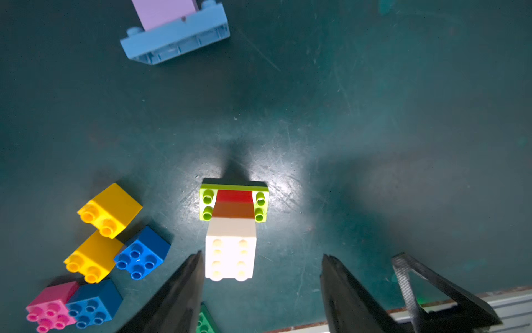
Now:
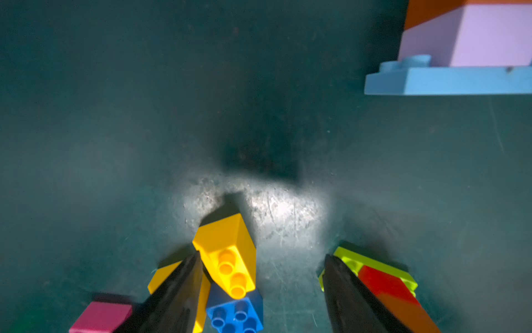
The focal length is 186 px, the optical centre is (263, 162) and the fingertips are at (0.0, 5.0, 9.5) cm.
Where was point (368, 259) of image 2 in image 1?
[223, 186]
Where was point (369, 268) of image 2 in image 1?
[224, 190]
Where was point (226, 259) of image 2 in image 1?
[88, 210]
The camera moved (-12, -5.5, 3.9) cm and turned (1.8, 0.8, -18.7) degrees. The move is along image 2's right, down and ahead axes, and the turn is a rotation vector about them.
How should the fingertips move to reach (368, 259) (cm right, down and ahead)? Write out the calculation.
Match in image 1: (223, 186)
Lens distortion: small
With the camera's turn undone = (223, 186) rotated by (-1.8, -0.8, 18.7) degrees = (214, 177)
Disparity in x = 214 − 368 = -154 px
Pixels from centre = 214 − 263 = -49 px
Depth = (focal length × move right − pixels from centre × move ahead) / disparity = (186 × (-12) − (-49) × 3.9) / (-154) = (-2232 − (-191.1)) / (-154) = -2040.9 / (-154) = 13.3 cm
Right of the camera ≈ 7.6 cm
Down from the camera ≈ 6.5 cm
Offset = (right, down, depth) − fingertips = (7.6, 6.5, 13.3) − (0.0, 5.0, 9.5) = (7.6, 1.5, 3.8) cm
Between the fingers? no
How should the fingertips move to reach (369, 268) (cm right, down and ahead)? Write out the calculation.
Match in image 1: (224, 190)
Lens distortion: small
With the camera's turn undone = (224, 190) rotated by (-1.8, -0.8, 18.7) degrees = (213, 181)
Disparity in x = 213 − 369 = -156 px
Pixels from centre = 213 − 263 = -50 px
Depth = (focal length × move right − pixels from centre × move ahead) / disparity = (186 × (-12) − (-50) × 3.9) / (-156) = (-2232 − (-195)) / (-156) = -2037 / (-156) = 13.1 cm
Right of the camera ≈ 7.5 cm
Down from the camera ≈ 7.0 cm
Offset = (right, down, depth) − fingertips = (7.5, 7.0, 13.1) − (0.0, 5.0, 9.5) = (7.5, 2.0, 3.6) cm
Between the fingers? no
